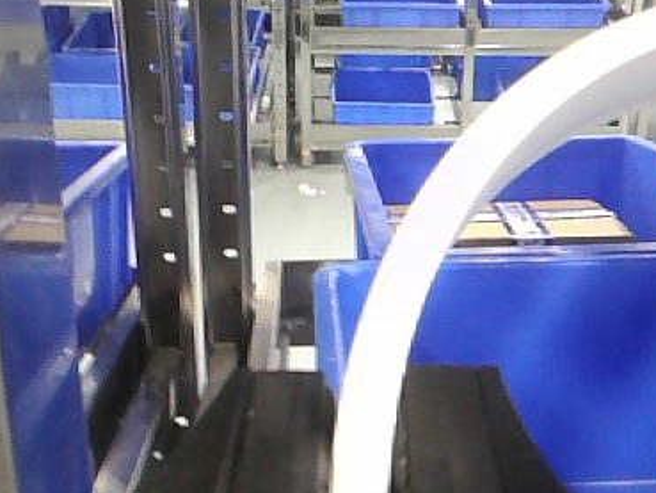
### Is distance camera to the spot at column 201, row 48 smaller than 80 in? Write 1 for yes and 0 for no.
1

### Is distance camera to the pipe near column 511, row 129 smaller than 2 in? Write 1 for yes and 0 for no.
0

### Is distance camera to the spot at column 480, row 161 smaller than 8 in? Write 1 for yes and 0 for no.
1

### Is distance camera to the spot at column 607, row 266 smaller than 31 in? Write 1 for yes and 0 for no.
1

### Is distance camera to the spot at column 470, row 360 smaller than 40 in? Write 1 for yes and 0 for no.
1

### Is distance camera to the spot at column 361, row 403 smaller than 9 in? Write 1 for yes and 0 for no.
1

